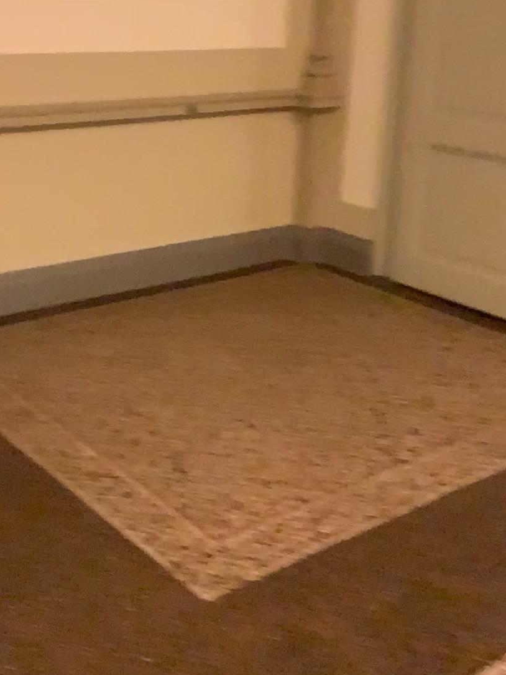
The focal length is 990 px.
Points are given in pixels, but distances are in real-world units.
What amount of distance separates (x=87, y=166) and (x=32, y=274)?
1.81 ft

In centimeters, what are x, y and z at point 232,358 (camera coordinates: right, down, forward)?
(-8, 8, 392)

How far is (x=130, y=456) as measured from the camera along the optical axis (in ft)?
10.2

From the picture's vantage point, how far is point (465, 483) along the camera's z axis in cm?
305

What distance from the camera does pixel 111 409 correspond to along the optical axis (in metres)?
3.43

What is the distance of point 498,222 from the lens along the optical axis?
4331 mm

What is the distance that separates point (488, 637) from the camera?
237cm

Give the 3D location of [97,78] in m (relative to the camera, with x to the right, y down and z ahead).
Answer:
(-0.70, -1.16, 4.34)

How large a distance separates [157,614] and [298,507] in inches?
24.8

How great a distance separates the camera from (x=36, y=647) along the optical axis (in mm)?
2229

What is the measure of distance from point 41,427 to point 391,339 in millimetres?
1596

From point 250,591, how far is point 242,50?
3.13 metres

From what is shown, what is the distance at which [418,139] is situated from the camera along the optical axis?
4.56 meters

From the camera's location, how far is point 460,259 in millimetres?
4520

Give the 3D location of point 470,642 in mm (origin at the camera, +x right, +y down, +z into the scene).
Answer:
(492, 689, 2344)

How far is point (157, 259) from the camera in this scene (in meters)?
4.80
